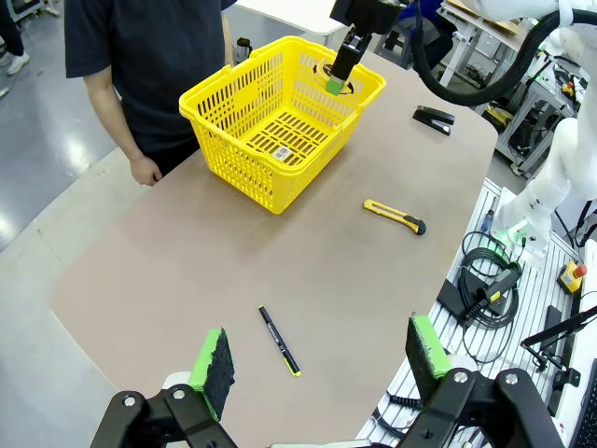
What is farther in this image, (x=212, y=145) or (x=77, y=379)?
(x=77, y=379)

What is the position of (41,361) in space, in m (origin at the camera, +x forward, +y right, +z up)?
(1.158, -1.189, -0.627)

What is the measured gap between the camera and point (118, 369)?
0.478 metres

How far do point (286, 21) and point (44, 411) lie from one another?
6.439ft

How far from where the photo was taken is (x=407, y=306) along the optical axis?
23.91 inches

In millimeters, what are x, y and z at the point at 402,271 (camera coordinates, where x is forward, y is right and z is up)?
(645, 209, -88)

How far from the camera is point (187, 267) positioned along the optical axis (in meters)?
0.587

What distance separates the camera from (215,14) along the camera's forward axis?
2.163 feet

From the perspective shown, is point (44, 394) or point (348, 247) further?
point (44, 394)

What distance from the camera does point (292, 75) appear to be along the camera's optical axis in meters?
0.743

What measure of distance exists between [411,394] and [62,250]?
5.507ft

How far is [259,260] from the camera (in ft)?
2.016

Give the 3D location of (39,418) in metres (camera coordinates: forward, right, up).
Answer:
(1.023, -1.170, -0.872)

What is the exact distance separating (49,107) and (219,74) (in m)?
2.254

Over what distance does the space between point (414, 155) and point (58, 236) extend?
170.8 cm

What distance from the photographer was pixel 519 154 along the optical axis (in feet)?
6.788

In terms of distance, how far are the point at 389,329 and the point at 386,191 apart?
0.310 m

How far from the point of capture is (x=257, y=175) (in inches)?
22.18

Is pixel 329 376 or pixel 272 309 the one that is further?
pixel 272 309

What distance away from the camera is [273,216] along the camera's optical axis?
0.665m

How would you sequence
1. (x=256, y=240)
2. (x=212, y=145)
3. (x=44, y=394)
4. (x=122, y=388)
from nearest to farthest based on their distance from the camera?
(x=122, y=388)
(x=212, y=145)
(x=256, y=240)
(x=44, y=394)

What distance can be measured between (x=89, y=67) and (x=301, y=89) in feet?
1.628

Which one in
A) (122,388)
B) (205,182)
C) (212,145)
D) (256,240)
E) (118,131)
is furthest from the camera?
(118,131)
